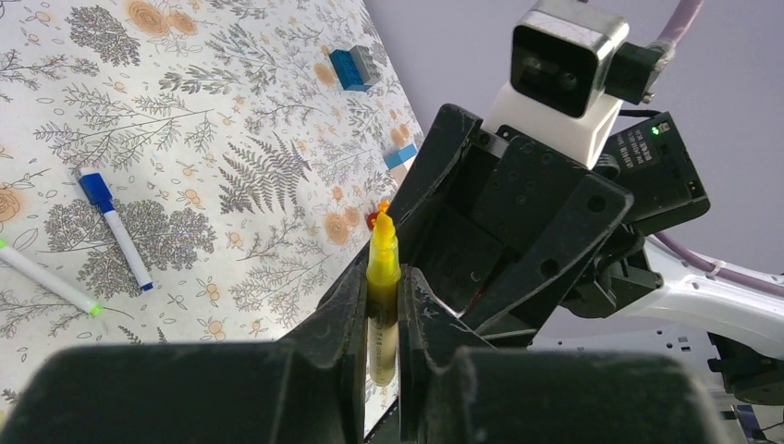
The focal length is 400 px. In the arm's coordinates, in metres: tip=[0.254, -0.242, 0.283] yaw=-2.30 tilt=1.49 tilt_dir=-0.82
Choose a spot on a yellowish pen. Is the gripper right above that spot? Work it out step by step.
Yellowish pen: pixel (382, 258)
Where the gripper would land: (119, 377)
Error right in the picture: about -0.024 m, ignoring height (the point only appears right of the landing spot because of the viewpoint)
Error up in the picture: about -0.009 m, ignoring height (the point only appears above the landing spot because of the viewpoint)
Picture right, in the arm's axes = (cos(yaw), sin(yaw)) = (cos(-2.30), sin(-2.30)) = (-0.666, -0.746)
Picture up, in the arm's axes = (-sin(yaw), cos(yaw)) = (0.746, -0.666)
Move = error right * picture right + error up * picture up = -0.024 * (-0.666, -0.746) + (-0.009) * (0.746, -0.666) = (0.009, 0.024) m
Target = tip + move = (0.254, -0.242) + (0.009, 0.024) = (0.263, -0.218) m
Distance to move = sqrt(0.009^2 + 0.024^2) = 0.026 m
Lined up (within 0.02 m)? 0.026 >= 0.02, so no
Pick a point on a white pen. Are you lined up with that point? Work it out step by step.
White pen: pixel (91, 180)
Where the gripper would land: (119, 377)
Error right in the picture: about -0.074 m
Error up in the picture: about 0.137 m
Picture right, in the arm's axes = (cos(yaw), sin(yaw)) = (cos(-2.30), sin(-2.30)) = (-0.666, -0.746)
Picture up, in the arm's axes = (-sin(yaw), cos(yaw)) = (0.746, -0.666)
Move = error right * picture right + error up * picture up = -0.074 * (-0.666, -0.746) + 0.137 * (0.746, -0.666) = (0.151, -0.036) m
Target = tip + move = (0.254, -0.242) + (0.151, -0.036) = (0.405, -0.278) m
Distance to move = sqrt(0.151^2 + (-0.036)^2) = 0.155 m
Lined up (within 0.02 m)? 0.155 >= 0.02, so no
